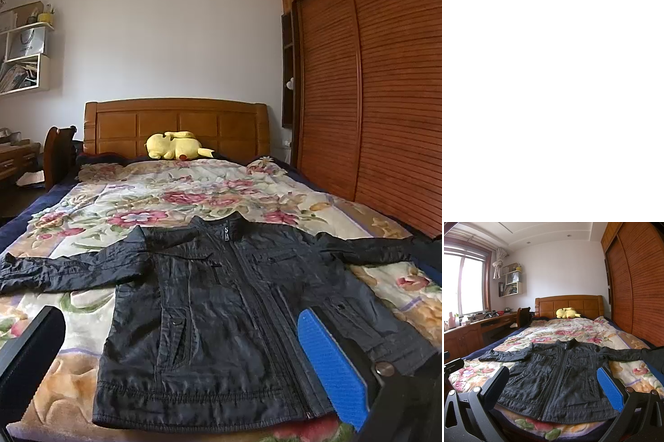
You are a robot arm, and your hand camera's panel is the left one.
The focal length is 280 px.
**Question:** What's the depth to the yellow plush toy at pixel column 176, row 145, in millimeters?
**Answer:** 1851 millimeters

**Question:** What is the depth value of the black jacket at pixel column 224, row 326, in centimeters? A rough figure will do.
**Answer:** 41 centimeters

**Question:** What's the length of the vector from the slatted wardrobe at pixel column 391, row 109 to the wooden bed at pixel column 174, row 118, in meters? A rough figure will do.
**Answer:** 1.51 meters

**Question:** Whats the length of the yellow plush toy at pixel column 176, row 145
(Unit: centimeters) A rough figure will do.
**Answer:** 38 centimeters

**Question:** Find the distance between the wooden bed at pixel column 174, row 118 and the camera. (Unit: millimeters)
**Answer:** 1981 millimeters

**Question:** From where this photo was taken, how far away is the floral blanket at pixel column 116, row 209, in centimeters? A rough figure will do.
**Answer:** 106 centimeters

